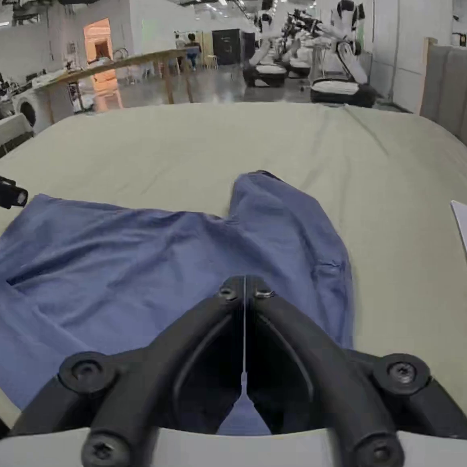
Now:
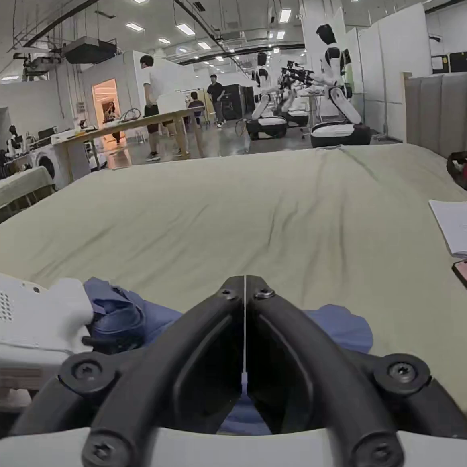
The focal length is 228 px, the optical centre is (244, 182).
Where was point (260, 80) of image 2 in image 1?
[262, 25]
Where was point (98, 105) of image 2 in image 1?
[90, 45]
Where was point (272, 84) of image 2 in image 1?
[275, 30]
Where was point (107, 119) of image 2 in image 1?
[95, 59]
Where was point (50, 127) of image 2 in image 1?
[38, 70]
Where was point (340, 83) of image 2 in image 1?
[350, 38]
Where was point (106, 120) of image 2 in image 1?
[94, 60]
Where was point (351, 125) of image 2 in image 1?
[356, 84]
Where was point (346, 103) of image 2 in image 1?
[353, 60]
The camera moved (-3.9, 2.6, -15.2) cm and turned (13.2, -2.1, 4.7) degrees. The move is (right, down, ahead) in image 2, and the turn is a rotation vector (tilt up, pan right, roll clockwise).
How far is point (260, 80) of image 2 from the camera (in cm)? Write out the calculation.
Match in image 1: (262, 25)
Lens distortion: too large to triangulate
Depth by eye ≈ 368.2 cm
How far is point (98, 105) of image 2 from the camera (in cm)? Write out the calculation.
Match in image 1: (90, 45)
Lens distortion: too large to triangulate
Depth by eye ≈ 673.6 cm
